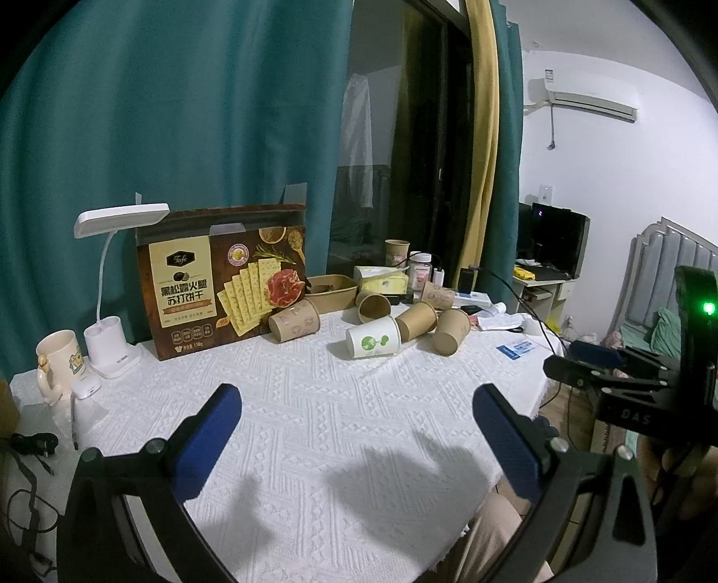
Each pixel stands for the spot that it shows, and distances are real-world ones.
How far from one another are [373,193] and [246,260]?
1147 mm

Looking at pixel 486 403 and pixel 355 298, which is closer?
pixel 486 403

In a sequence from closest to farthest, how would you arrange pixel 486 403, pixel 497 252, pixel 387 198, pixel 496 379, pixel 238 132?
pixel 486 403, pixel 496 379, pixel 238 132, pixel 497 252, pixel 387 198

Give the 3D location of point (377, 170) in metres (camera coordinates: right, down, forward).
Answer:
(0.118, -0.743, 1.390)

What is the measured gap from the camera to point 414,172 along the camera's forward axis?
4.072 feet

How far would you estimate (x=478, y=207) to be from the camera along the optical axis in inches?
41.05

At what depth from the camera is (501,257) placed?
1.11m

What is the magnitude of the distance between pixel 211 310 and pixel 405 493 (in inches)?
16.77

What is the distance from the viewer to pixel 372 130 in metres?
1.33

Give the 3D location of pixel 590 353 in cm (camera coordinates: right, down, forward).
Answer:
(21.8, 4.4, 18.5)

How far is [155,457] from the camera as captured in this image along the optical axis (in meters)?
0.06

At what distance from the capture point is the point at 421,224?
4.233 feet

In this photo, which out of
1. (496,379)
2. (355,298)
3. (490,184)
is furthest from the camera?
(490,184)

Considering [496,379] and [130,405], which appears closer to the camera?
[130,405]

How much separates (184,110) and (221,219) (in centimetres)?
25.9

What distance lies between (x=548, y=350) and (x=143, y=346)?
2.906 feet

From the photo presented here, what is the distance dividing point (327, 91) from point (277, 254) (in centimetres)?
38.7

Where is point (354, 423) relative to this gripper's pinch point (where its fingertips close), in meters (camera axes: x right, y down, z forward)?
(-0.002, 0.122, 0.214)

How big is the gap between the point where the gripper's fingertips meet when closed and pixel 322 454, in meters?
0.22

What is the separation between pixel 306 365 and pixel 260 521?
286mm

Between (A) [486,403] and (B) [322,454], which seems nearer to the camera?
(A) [486,403]

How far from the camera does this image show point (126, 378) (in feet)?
1.11

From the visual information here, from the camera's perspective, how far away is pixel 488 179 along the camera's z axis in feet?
3.28

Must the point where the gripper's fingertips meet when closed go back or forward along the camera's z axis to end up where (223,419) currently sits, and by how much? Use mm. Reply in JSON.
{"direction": "back", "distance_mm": 39}

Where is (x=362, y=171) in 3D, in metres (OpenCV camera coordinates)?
(0.038, -0.762, 1.435)

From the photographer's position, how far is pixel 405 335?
53.4cm

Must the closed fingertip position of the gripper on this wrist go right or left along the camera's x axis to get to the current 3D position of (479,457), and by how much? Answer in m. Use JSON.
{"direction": "right", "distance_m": 0.156}
